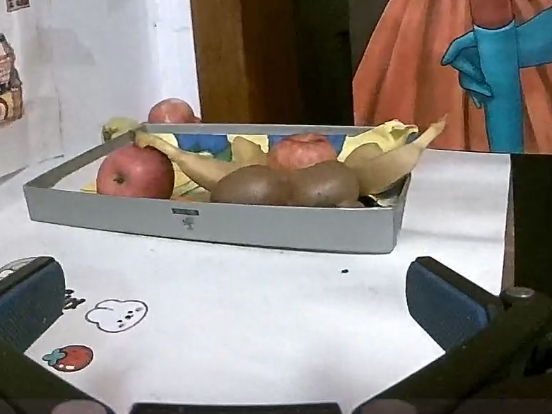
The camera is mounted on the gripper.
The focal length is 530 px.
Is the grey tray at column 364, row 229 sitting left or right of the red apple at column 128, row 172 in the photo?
Right
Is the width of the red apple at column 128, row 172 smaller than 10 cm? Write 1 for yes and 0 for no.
1
